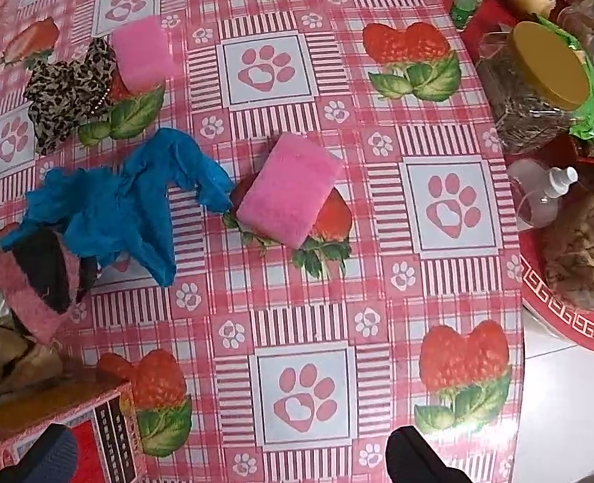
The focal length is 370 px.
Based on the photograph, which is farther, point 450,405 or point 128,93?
point 128,93

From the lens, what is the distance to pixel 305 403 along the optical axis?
0.24m

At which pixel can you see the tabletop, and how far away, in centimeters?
(377, 283), 25.2 centimeters

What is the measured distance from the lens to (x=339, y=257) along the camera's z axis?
254mm

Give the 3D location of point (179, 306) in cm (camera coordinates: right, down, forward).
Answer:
(-8.2, 4.5, 24.8)

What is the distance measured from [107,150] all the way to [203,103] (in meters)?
0.09

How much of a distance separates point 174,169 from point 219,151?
0.137 ft

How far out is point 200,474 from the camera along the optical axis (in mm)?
229

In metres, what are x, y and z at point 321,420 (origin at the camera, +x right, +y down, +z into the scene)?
(0.020, 0.122, 0.236)

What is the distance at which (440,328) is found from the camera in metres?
0.25

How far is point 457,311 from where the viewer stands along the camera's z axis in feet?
0.81

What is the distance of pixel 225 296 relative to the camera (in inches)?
9.83

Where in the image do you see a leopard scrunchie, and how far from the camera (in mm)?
[70,91], 223 mm

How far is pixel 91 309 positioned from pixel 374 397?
22.1cm

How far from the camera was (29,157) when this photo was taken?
0.888 feet

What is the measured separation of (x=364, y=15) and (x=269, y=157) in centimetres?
17.6

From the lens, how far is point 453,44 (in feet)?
0.90
